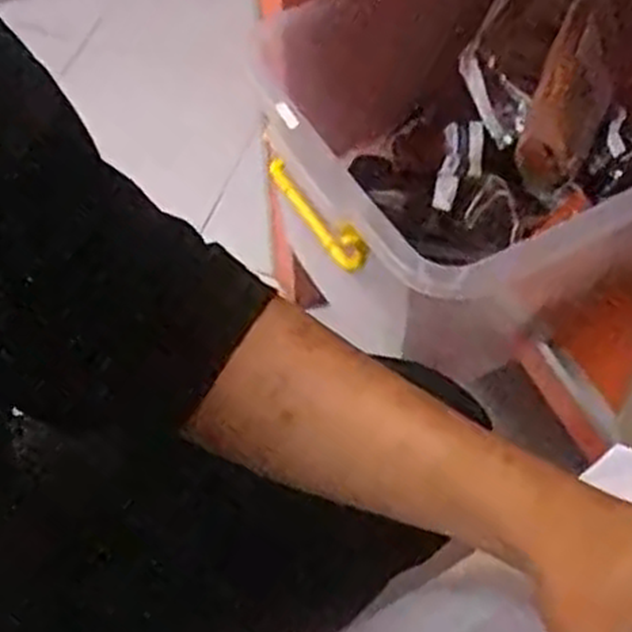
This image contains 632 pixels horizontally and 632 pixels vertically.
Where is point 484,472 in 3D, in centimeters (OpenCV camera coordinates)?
(6.9, 6.4, 36.2)

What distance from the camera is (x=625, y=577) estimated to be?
311mm

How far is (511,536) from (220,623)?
0.263 metres

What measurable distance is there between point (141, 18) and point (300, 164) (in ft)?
3.202

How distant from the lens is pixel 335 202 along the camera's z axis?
580 millimetres

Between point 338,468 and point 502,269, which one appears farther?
point 502,269

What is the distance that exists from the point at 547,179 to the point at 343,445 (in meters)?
0.436

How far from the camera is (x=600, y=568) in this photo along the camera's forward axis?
320mm

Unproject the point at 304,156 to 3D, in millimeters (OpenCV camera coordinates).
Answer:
(-8, -108, 598)

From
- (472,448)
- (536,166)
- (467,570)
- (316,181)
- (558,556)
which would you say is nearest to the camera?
(558,556)

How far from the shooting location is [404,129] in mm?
796

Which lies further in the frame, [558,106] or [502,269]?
[558,106]

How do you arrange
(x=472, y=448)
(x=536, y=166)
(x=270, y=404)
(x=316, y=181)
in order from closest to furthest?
(x=472, y=448) → (x=270, y=404) → (x=316, y=181) → (x=536, y=166)

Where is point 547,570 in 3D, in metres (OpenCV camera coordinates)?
(0.087, 0.095, 0.332)

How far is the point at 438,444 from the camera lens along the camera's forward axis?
37.4 cm

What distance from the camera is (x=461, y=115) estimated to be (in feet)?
2.649

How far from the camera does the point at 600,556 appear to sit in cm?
32.2

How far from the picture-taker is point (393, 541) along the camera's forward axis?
1.846ft

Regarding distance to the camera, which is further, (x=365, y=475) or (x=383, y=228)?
(x=383, y=228)

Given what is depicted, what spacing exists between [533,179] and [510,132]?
58mm

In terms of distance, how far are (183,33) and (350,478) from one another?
1.180 m

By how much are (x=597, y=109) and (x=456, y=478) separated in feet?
1.679

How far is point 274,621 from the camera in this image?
55.4cm
